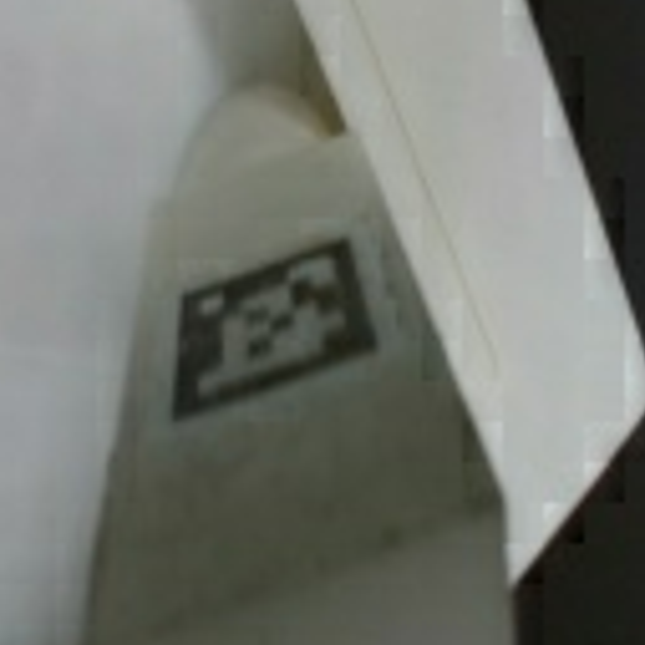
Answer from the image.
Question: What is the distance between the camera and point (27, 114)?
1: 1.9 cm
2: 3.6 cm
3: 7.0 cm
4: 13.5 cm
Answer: 4

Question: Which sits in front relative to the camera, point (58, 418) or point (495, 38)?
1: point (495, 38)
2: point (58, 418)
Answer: 1

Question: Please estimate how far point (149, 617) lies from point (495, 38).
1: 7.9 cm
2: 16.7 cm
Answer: 1

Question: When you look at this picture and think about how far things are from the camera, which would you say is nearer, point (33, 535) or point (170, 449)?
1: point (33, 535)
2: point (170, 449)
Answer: 2

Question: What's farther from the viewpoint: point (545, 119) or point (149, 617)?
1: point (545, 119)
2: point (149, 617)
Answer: 1

